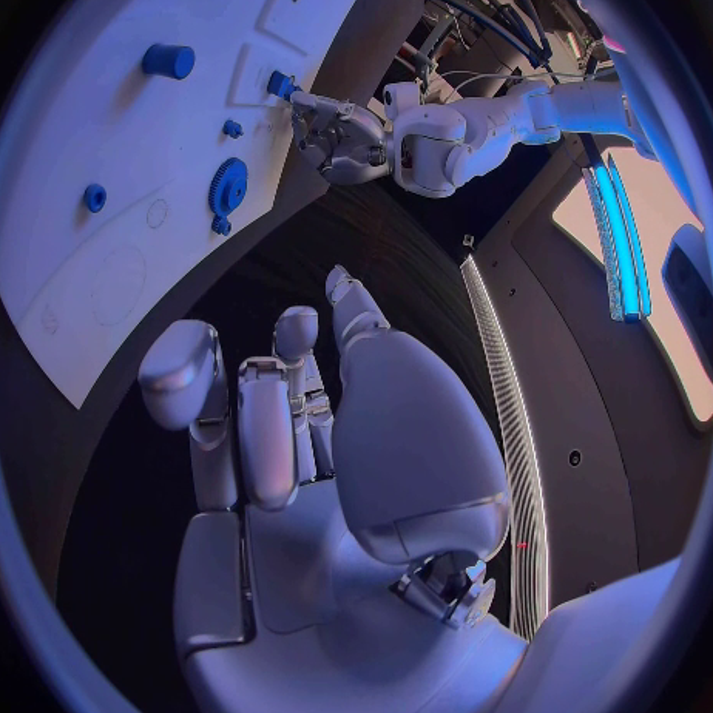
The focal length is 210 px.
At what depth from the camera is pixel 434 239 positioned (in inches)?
103.84

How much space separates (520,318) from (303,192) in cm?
195.4

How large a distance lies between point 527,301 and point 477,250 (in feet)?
4.507

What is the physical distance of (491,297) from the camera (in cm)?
202.3

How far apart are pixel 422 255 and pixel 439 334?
0.931 metres

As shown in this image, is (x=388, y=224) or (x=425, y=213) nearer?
(x=388, y=224)

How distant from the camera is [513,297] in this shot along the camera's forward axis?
1.715m

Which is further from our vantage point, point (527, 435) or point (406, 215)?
point (406, 215)

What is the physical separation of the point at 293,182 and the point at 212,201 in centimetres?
26.9

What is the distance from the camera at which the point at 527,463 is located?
98.5 cm

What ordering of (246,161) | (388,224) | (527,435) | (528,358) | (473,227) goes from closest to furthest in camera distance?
(246,161) → (527,435) → (528,358) → (388,224) → (473,227)

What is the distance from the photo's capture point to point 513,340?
5.070ft

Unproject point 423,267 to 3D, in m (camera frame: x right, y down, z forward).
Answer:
(0.637, -0.671, 1.839)

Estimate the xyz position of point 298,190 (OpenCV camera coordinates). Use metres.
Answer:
(-0.140, -0.326, 0.434)

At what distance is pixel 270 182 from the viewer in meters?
0.289

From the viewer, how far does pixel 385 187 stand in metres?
2.432

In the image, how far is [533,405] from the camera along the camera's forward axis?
115.3 centimetres

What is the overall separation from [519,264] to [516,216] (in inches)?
30.53

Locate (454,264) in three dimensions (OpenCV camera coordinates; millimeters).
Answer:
(1394, -1041, 2655)

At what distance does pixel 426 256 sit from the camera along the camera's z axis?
81.05 inches

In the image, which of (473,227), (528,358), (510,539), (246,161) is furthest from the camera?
(473,227)

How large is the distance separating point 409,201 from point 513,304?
1707mm
